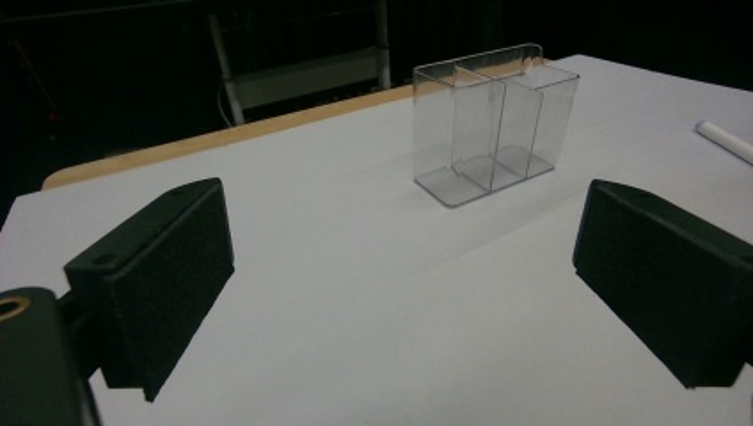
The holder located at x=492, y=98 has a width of 13 cm.
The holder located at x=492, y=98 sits 28 cm from the camera.
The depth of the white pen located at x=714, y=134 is 38 cm.
